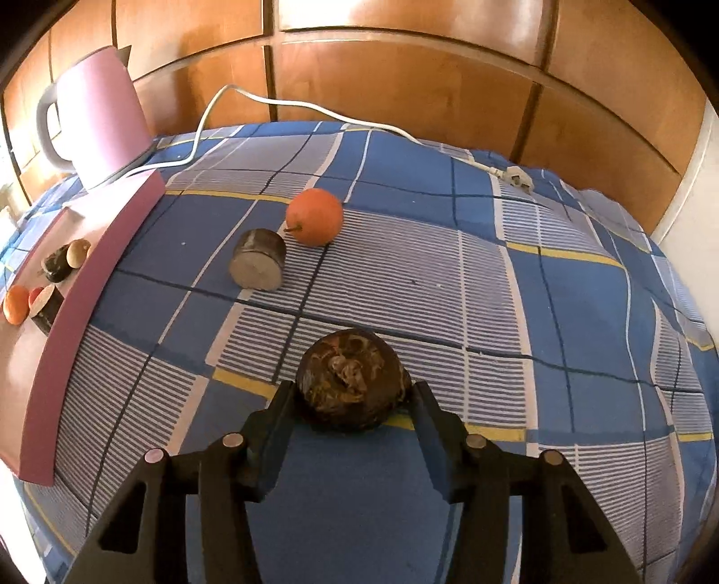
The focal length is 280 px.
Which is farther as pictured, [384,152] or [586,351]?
[384,152]

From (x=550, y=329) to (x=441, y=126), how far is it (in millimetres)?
318

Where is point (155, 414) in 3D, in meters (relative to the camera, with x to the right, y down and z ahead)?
(-0.098, 0.050, 0.104)

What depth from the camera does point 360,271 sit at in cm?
16.8

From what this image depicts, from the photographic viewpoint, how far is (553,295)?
6.49 inches

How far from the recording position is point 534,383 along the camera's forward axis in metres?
0.125

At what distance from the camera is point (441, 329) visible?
14.5cm

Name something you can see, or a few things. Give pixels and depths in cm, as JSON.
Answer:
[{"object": "dark brown wrinkled fruit", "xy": [352, 379], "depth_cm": 9.8}, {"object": "small orange", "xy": [314, 217], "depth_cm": 15.8}]

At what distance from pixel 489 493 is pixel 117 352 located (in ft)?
0.625

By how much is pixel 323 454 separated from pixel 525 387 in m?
0.109

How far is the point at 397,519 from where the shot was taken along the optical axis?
8.8 cm

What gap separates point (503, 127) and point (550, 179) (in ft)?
0.330

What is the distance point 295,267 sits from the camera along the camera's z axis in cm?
16.8

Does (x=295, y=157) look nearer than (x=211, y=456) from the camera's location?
No

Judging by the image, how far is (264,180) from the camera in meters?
0.228

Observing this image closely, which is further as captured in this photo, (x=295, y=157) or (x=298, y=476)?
(x=295, y=157)

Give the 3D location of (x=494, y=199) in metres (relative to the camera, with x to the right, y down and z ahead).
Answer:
(0.122, -0.098, 0.201)

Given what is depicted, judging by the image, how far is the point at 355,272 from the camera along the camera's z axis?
16.7cm
